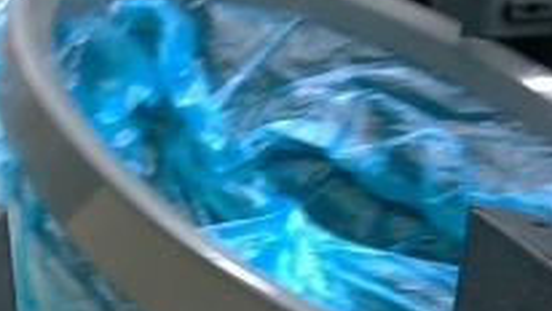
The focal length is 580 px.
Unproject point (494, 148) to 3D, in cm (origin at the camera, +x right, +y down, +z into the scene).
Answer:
(9.8, -0.2, 28.2)

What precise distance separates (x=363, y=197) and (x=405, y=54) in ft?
0.259

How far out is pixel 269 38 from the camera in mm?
290

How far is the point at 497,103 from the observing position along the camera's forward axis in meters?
0.295

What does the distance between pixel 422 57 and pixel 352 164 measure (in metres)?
0.069

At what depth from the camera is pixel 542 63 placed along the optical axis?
0.307 m

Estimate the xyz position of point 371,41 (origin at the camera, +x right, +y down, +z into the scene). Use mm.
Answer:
(46, -57, 307)

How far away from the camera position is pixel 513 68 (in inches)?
11.59

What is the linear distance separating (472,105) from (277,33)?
0.100 meters

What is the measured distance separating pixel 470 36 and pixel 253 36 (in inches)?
3.95

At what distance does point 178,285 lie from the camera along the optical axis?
0.112m

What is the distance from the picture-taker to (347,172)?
0.278m

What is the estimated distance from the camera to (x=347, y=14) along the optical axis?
302 millimetres

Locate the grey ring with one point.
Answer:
(186, 274)

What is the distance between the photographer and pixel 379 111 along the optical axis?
29.1 centimetres
